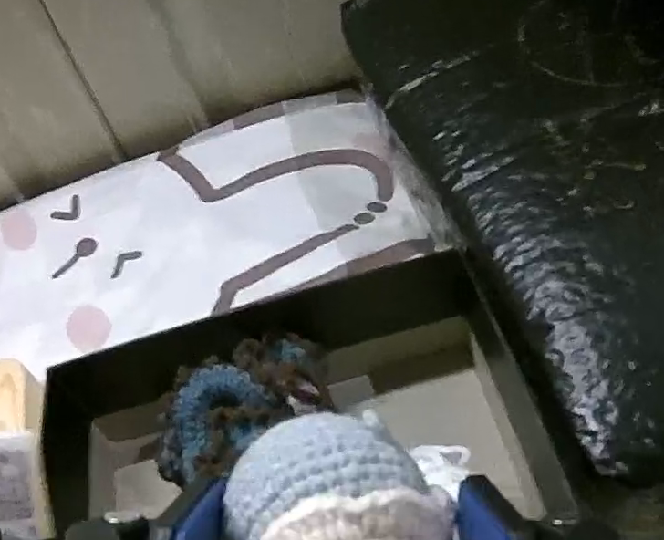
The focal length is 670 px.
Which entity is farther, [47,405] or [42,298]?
[42,298]

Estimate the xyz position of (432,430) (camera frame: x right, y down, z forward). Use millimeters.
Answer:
(46, 73, 302)

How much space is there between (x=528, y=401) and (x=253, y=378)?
0.356ft

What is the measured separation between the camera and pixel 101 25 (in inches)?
16.47

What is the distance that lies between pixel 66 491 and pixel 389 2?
1.101 ft

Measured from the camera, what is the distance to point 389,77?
36.5cm

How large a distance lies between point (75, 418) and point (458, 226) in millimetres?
196

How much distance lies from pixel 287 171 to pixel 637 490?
0.306 meters

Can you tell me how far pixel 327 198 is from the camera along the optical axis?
0.422 meters

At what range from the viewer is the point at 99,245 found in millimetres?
443

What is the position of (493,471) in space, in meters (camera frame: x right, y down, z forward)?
(0.071, 0.087, 0.281)

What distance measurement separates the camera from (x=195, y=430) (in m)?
0.274

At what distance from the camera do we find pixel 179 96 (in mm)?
475

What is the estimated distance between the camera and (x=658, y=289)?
0.235 metres

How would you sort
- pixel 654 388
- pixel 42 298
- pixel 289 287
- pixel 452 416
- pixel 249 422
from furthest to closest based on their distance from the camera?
pixel 42 298, pixel 289 287, pixel 452 416, pixel 249 422, pixel 654 388

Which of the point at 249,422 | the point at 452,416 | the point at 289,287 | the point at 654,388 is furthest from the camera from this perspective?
the point at 289,287

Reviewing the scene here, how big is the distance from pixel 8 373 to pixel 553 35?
355 mm

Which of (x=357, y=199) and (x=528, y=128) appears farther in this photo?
(x=357, y=199)

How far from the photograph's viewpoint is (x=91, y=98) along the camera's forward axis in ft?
1.500

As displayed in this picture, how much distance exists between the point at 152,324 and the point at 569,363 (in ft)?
0.799

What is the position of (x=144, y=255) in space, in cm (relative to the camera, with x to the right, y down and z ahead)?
(-12.0, -1.0, 42.5)

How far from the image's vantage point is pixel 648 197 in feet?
0.843

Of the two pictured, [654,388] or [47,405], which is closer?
[654,388]
